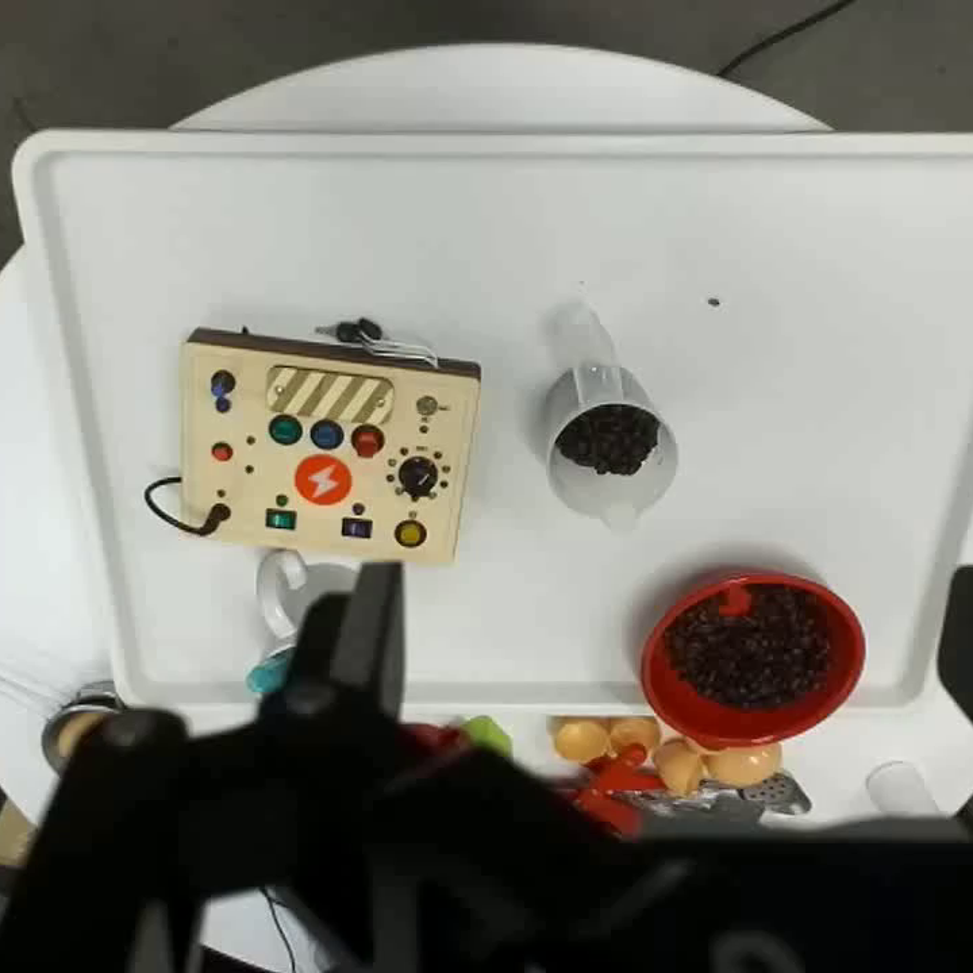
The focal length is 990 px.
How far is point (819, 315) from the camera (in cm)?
66.4
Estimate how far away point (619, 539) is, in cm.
75.0
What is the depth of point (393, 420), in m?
0.67
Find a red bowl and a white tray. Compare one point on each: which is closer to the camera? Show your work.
Red bowl: at (725, 727), depth ≈ 79.6 cm
White tray: at (875, 245), depth ≈ 64.0 cm
Compare the depths: 64.0 < 79.6
Closer: white tray
